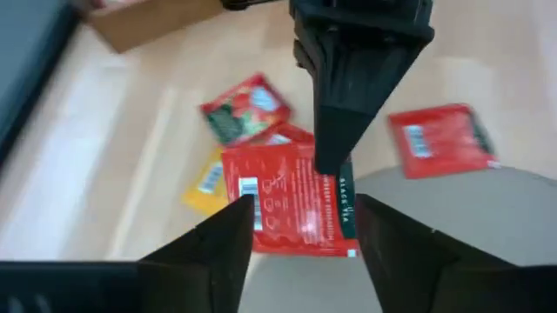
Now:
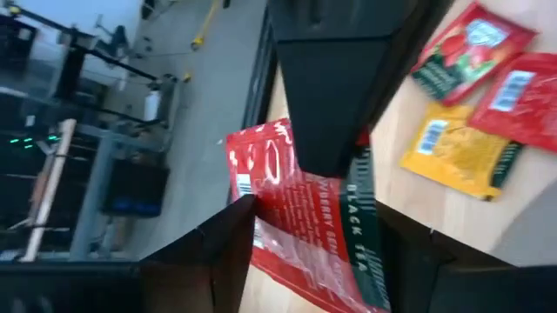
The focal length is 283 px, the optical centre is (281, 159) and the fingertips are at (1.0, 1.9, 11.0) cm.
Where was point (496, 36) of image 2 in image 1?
[270, 103]
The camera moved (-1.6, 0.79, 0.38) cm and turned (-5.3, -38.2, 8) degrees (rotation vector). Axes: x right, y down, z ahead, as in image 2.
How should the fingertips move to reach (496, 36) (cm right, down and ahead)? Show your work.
In image 1: (270, 103)
Lens distortion: small, but there's too little parallax to triangulate reliably
Depth by eye: about 21.8 cm
Right of the camera: about 16.8 cm
Down from the camera: about -9.6 cm
Offset = (right, down, depth) - fingertips = (16.8, -9.6, 21.8) - (1.0, 1.9, 11.0) = (15.8, -11.5, 10.8) cm
Between the fingers? no
